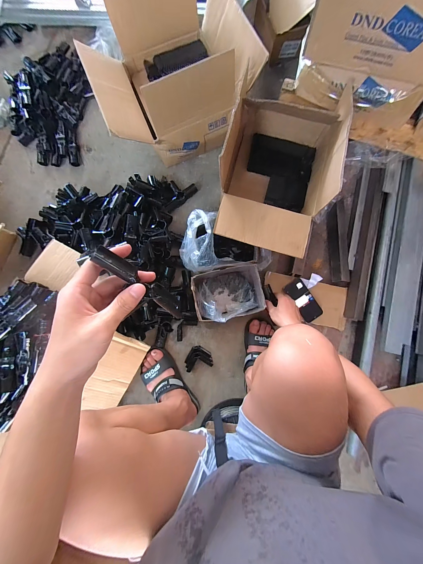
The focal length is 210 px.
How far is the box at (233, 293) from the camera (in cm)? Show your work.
Edge pixels: (194, 301), (262, 285)
Actual span parallel to the image plane ≈ 22.1 cm
Span in the image = √((262 - 194)² + (301 - 285)²) = 70 px
Distance = focal length · actual span / span in the image = 210 · 22.1 / 70 = 66.3 cm
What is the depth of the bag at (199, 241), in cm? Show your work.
Edge pixels: (197, 209), (199, 273)
Actual span parallel to the image plane ≈ 19.7 cm
Span in the image = √((199 - 197)² + (273 - 209)²) = 64 px
Distance = focal length · actual span / span in the image = 210 · 19.7 / 64 = 64.6 cm
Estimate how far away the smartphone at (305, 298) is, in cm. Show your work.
Edge pixels: (290, 282), (316, 318)
Actual span parallel to the image plane ≈ 15.1 cm
Span in the image = √((316 - 290)² + (318 - 282)²) = 44 px
Distance = focal length · actual span / span in the image = 210 · 15.1 / 44 = 72.1 cm
